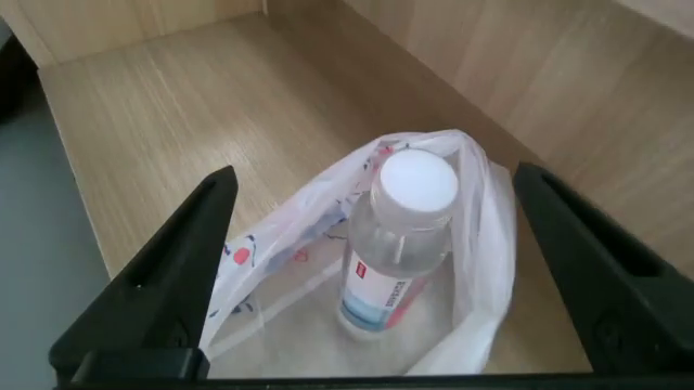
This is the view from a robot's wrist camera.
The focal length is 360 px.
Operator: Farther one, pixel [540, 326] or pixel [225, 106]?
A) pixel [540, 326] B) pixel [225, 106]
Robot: B
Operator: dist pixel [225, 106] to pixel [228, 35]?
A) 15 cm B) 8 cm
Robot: A
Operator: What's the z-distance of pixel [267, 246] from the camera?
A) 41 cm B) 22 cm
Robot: B
